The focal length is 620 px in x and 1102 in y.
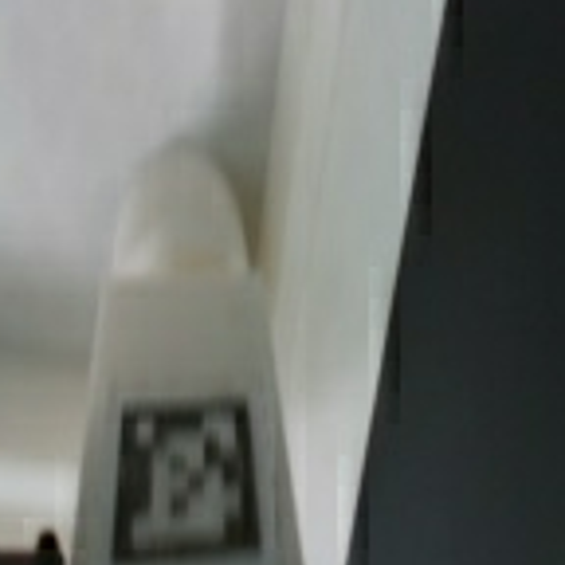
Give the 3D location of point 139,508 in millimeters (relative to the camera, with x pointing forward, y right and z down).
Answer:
(88, -20, 18)

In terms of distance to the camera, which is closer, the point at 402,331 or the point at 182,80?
the point at 182,80

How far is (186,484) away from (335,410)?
0.063m

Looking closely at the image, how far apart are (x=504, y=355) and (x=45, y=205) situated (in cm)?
13.2

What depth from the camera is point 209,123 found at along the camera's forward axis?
0.150 metres

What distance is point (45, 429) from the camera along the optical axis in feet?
0.453

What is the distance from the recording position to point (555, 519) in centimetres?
20.9

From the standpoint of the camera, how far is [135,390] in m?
0.100

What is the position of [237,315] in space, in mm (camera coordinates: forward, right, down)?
(112, -8, 3)

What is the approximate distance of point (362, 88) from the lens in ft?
0.417

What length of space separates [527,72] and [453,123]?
0.021m

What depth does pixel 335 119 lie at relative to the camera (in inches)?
5.04

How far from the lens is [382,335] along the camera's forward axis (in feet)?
0.474

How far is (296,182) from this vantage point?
130 millimetres

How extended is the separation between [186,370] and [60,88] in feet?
0.202

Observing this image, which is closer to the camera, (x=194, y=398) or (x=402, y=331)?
(x=194, y=398)

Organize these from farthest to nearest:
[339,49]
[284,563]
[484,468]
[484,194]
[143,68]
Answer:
[484,468] → [484,194] → [143,68] → [339,49] → [284,563]

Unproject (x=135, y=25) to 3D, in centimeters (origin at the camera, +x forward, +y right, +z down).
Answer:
(14.1, -3.4, -3.3)

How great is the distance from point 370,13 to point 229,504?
0.210 ft

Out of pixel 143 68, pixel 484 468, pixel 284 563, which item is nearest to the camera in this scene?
pixel 284 563

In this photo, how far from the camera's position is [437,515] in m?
0.200

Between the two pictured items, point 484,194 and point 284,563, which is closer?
point 284,563

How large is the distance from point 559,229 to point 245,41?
0.097 metres
